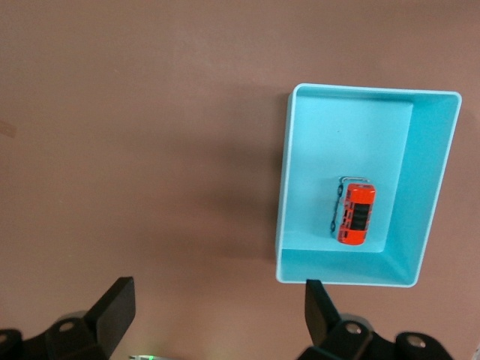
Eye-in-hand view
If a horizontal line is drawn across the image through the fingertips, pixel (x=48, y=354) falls below it.
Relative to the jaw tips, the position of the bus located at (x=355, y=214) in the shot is higher.
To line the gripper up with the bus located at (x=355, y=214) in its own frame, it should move 212 mm right and 37 mm down.
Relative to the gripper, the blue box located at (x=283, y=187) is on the right.
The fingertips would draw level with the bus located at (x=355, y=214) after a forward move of 336 mm.
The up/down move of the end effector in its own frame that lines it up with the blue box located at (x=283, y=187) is 13 mm up.
